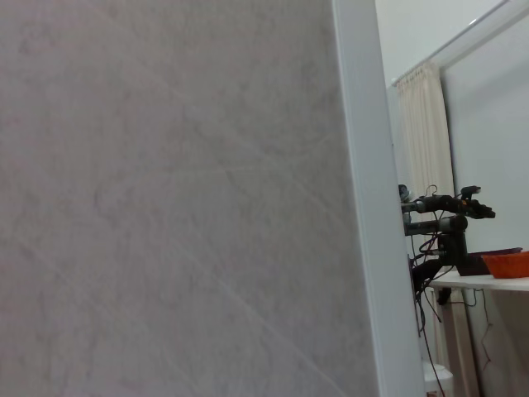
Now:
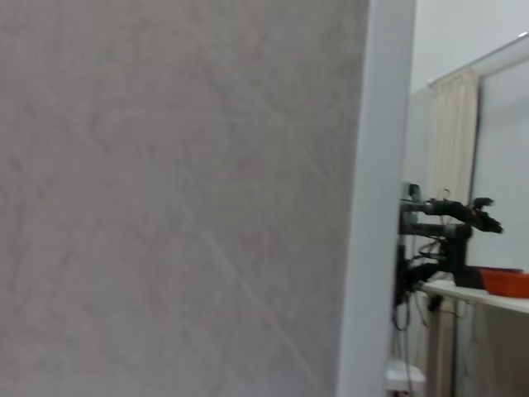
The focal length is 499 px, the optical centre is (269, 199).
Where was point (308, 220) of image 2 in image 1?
[319, 252]
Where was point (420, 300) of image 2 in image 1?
[429, 296]
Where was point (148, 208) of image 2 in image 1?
[163, 271]
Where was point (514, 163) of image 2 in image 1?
[491, 146]
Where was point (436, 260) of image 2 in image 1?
[437, 256]
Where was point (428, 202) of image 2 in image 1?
[418, 200]
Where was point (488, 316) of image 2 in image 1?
[497, 299]
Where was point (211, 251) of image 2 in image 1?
[231, 302]
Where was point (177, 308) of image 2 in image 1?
[209, 365]
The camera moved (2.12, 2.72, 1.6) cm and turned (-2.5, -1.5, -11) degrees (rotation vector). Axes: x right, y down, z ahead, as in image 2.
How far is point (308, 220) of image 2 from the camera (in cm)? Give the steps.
Match in image 1: (319, 252)
Lens distortion: small
Corrected for the turn = (319, 252) rotated by (2.5, 1.5, 11) degrees = (323, 240)
Shift in y = 240 - 220 = 20 px
Pixels from centre = 240 - 199 = 41 px
Depth = (focal length * move down - pixels from centre * move ahead) / shift = (499 * 2.72 - 41 * 1.6) / 20 = (1357.28 - 65.6) / 20 = 1291.68 / 20 = 64.6 cm
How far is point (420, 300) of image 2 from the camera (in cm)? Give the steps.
Match in image 1: (429, 296)
Lens distortion: small
Corrected for the turn = (429, 296) rotated by (2.5, 1.5, 11) degrees = (423, 304)
Shift in y = 304 - 300 = 4 px, too small to triangulate
Depth by eye ≈ 326.3 cm
